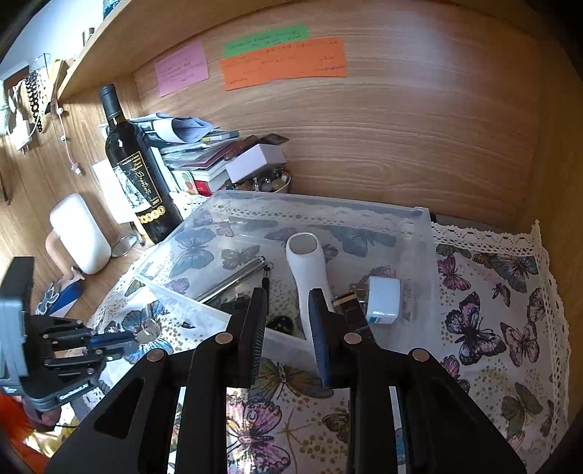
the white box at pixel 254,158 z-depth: 31.4 centimetres
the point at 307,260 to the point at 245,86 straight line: 30.2 centimetres
